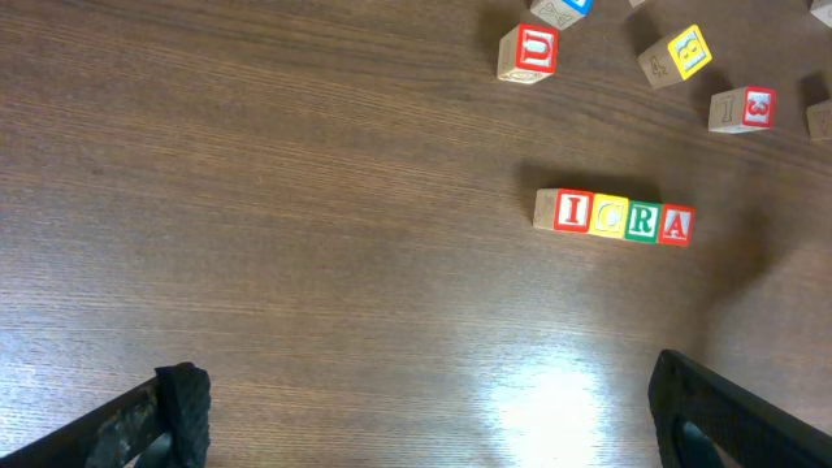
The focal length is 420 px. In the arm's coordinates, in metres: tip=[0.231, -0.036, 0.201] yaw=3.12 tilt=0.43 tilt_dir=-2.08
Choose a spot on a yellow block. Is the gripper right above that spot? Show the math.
Yellow block: at (611, 207)
Going straight down, the gripper lands at: (351, 258)
Offset right in the picture ≈ 0.188 m
Offset up in the picture ≈ 0.039 m
Picture right, in the arm's axes = (cos(yaw), sin(yaw)) = (cos(3.12), sin(3.12)) = (-1.000, 0.022)
Picture up, in the arm's axes = (-sin(yaw), cos(yaw)) = (-0.022, -1.000)
Move = offset right × picture right + offset up × picture up = 0.188 × (-1.000, 0.022) + 0.039 × (-0.022, -1.000) = (-0.189, -0.035) m
Target = tip + move = (0.231, -0.036) + (-0.189, -0.035) = (0.042, -0.071) m
Distance to move = √((-0.189)² + (-0.035)²) = 0.192 m
Lined up (within 0.02 m)? 0.192 ≥ 0.02, so no
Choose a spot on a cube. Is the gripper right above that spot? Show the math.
Cube: at (744, 105)
Going straight down, the gripper lands at: (351, 258)
Offset right in the picture ≈ 0.303 m
Offset up in the picture ≈ 0.121 m
Picture right, in the arm's axes = (cos(yaw), sin(yaw)) = (cos(3.12), sin(3.12)) = (-1.000, 0.022)
Picture up, in the arm's axes = (-sin(yaw), cos(yaw)) = (-0.022, -1.000)
Move = offset right × picture right + offset up × picture up = 0.303 × (-1.000, 0.022) + 0.121 × (-0.022, -1.000) = (-0.306, -0.114) m
Target = tip + move = (0.231, -0.036) + (-0.306, -0.114) = (-0.075, -0.150) m
Distance to move = √((-0.306)² + (-0.114)²) = 0.327 m
Lined up (within 0.02 m)? 0.327 ≥ 0.02, so no
